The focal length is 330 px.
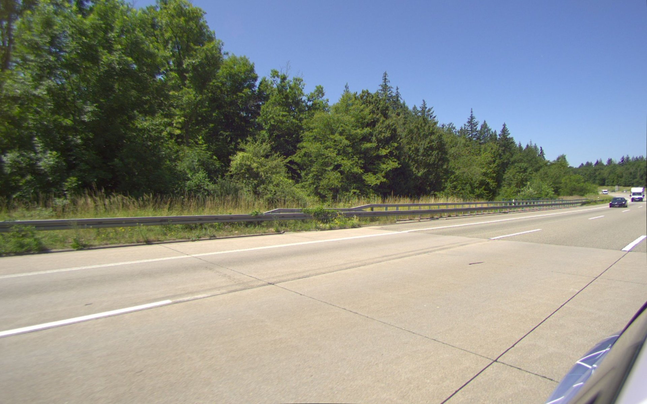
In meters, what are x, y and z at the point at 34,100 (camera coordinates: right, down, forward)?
(-13.02, -4.30, 15.33)

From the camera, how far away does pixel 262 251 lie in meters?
9.73

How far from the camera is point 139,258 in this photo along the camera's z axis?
8.61m

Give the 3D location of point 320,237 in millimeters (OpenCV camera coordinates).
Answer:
(45, 1522, 13522)

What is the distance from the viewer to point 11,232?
9080 millimetres

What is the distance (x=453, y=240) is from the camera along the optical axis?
477 inches

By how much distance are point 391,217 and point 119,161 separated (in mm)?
16125

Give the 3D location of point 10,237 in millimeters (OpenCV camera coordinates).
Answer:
(-8505, 1039, 9208)

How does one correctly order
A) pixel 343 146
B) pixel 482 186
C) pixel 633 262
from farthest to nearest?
1. pixel 482 186
2. pixel 343 146
3. pixel 633 262

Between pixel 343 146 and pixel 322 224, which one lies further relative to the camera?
pixel 343 146

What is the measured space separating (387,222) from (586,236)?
9325 millimetres

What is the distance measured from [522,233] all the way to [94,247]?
643 inches

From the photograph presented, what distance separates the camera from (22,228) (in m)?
9.61

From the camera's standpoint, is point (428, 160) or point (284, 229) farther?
point (428, 160)

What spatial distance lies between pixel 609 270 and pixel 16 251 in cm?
1428

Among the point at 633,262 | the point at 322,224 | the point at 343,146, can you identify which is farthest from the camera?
the point at 343,146

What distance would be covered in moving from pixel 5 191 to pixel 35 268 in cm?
997

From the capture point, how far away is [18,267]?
7552 millimetres

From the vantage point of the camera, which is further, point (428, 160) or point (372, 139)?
point (428, 160)

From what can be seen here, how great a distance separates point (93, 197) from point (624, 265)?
18558 millimetres

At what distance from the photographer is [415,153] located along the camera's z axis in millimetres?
39033

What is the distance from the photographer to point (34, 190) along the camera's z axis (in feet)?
46.8

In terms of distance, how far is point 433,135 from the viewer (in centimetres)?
4009
